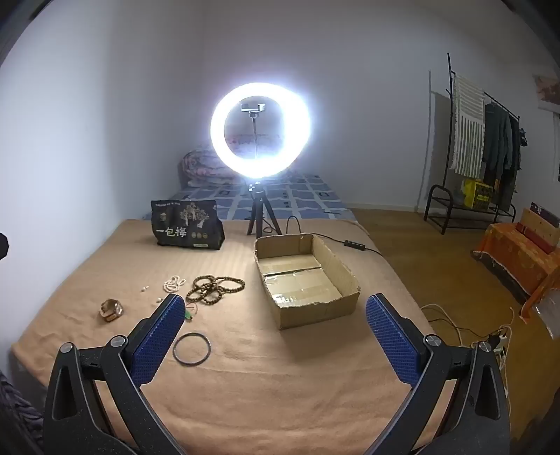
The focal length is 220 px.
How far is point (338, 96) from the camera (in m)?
1.496
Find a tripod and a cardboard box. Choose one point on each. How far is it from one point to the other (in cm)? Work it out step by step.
Tripod: at (259, 198), depth ≈ 60.9 cm
Cardboard box: at (310, 286), depth ≈ 47.4 cm
Difference in the image plane ≈ 25.3 cm
Depth difference = 60.9 - 47.4 = 13.5 cm
Distance = sqrt(difference in the image plane^2 + depth difference^2) = sqrt(25.3^2 + 13.5^2) = 28.7 cm
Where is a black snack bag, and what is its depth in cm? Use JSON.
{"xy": [179, 223], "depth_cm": 61.3}
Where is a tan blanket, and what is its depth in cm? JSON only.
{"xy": [321, 387], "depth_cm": 25.9}
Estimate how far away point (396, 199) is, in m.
1.903
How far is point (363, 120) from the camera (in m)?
1.582
